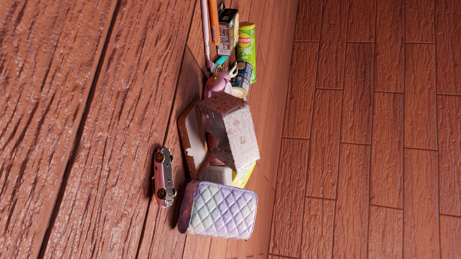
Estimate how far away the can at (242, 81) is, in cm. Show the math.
Endpoints: (243, 61), (237, 97)
True span ≈ 12.7 cm
Span in pixels = √((243 - 237)² + (97 - 61)²) = 36 px
Focal length ≈ 330 px
Distance = focal length · true span / span in pixels = 330 · 12.7 / 36 = 116.4 cm
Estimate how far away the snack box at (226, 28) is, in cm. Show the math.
Endpoints: (223, 2), (221, 55)
True span ≈ 16.2 cm
Span in pixels = √((223 - 221)² + (55 - 2)²) = 53 px
Distance = focal length · true span / span in pixels = 330 · 16.2 / 53 = 100.9 cm
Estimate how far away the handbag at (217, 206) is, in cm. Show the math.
Endpoints: (181, 205), (256, 213)
True span ≈ 19.2 cm
Span in pixels = √((256 - 181)² + (213 - 205)²) = 75 px
Distance = focal length · true span / span in pixels = 330 · 19.2 / 75 = 84.5 cm
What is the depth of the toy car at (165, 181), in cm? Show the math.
Endpoints: (160, 147), (167, 207)
True span ≈ 12.2 cm
Span in pixels = √((167 - 160)² + (207 - 147)²) = 60 px
Distance = focal length · true span / span in pixels = 330 · 12.2 / 60 = 67.1 cm
